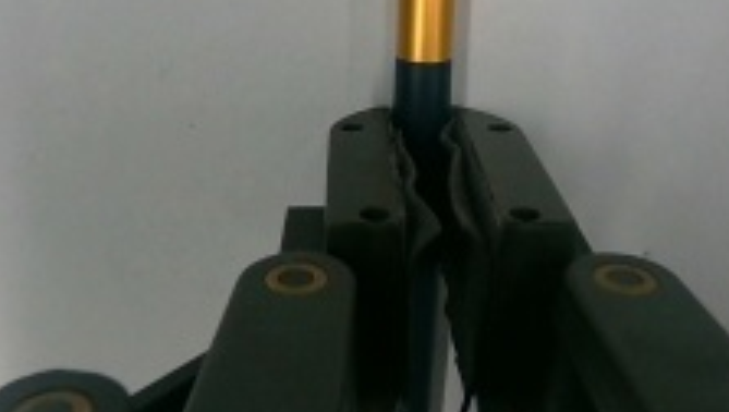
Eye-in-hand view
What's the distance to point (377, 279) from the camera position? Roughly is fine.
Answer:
0.08 m
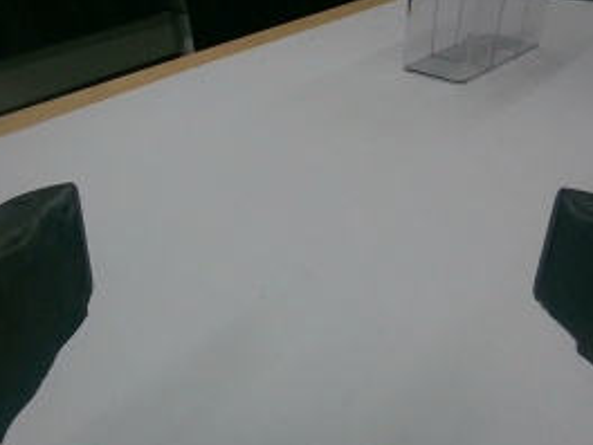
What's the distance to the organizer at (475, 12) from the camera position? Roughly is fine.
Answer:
0.37 m
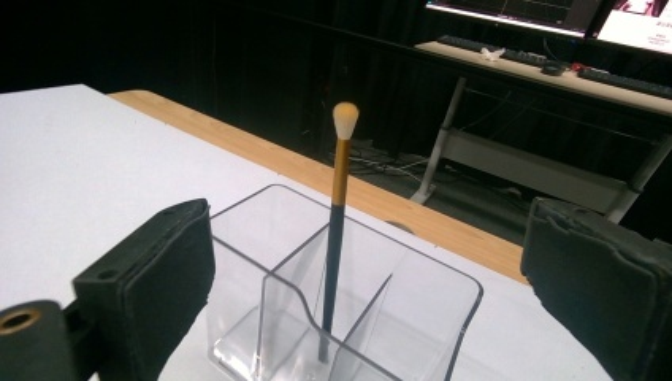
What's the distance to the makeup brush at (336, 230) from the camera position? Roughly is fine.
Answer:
0.19 m
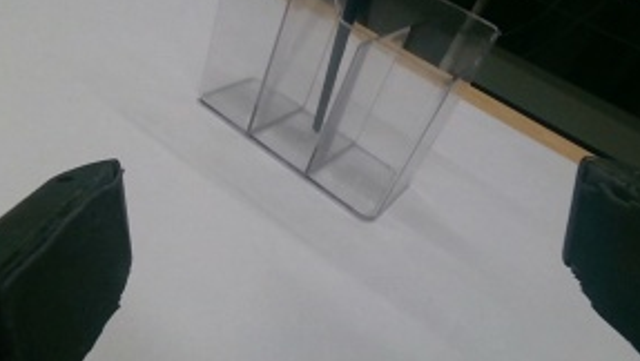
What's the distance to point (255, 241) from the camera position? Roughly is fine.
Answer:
0.22 m
